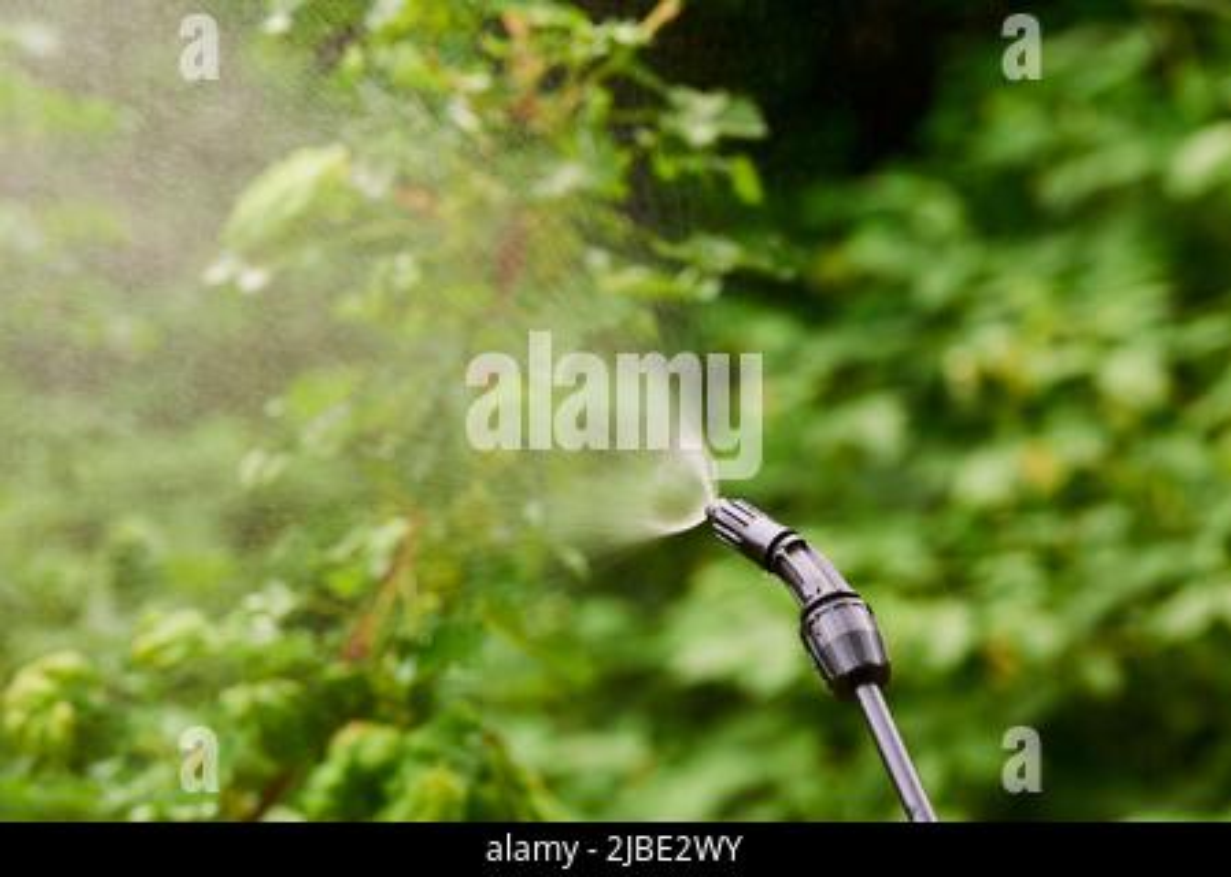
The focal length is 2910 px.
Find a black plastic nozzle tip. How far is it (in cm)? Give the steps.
Position in the image: (747, 527)
Endpoints: (711, 505), (774, 544)
Apparent span = sqrt((774 - 711)^2 + (544 - 505)^2) = 74 px
Real span: about 2.8 cm
Depth = focal length * real span / apparent span = 2910 * 2.8 / 74 = 110.1 cm
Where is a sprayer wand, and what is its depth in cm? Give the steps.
Position in the image: (829, 631)
Endpoints: (741, 500), (933, 820)
Apparent span = sqrt((933 - 741)^2 + (820 - 500)^2) = 373 px
Real span: about 13.7 cm
Depth = focal length * real span / apparent span = 2910 * 13.7 / 373 = 106.9 cm
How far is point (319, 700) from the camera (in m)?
1.369
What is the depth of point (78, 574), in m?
1.479
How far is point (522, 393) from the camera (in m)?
1.400
